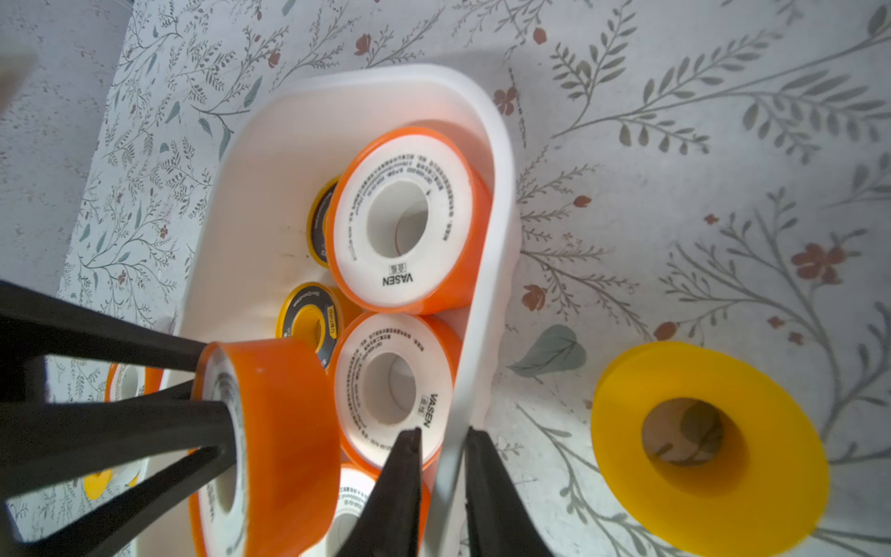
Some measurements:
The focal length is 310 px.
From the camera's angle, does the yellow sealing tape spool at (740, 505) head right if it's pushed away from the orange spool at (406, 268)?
yes
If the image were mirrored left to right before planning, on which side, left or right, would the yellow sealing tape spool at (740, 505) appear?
left
